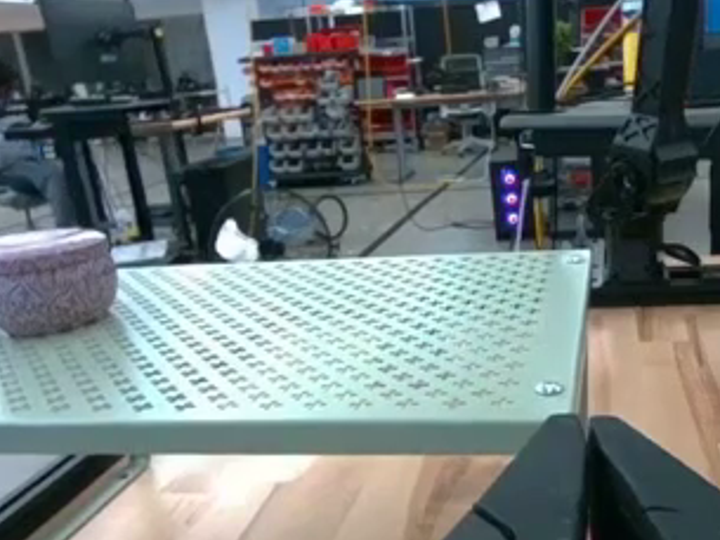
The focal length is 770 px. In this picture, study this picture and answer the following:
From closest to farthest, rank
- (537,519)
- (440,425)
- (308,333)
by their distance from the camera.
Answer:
1. (537,519)
2. (440,425)
3. (308,333)

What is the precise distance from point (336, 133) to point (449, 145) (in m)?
0.659

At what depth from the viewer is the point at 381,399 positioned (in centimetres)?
29.2

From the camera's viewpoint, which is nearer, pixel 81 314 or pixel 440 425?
pixel 440 425

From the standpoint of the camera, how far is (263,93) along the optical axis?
12.347 ft

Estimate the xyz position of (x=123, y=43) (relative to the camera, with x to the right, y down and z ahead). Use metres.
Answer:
(-0.919, -0.905, 3.370)

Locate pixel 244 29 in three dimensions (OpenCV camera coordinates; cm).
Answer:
(-57.4, -125.4, 426.6)

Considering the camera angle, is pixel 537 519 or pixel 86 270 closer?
pixel 537 519

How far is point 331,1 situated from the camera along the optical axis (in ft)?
13.811

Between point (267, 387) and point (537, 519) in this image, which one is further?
point (267, 387)

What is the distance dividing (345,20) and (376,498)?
3876mm

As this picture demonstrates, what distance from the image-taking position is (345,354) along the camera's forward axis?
0.343m

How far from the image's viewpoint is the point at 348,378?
318mm

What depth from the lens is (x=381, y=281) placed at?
1.395ft

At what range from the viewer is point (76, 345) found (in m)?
0.402

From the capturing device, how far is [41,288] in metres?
0.416

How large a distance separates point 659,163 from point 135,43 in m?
3.087

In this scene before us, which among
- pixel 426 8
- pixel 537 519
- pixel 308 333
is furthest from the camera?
pixel 426 8

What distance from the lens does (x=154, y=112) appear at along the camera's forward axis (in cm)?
336.2

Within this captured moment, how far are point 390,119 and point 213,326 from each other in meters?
3.790

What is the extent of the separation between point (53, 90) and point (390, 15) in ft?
5.415

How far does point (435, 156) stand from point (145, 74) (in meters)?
1.451

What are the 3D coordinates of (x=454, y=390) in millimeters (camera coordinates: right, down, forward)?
(37, 46, 290)
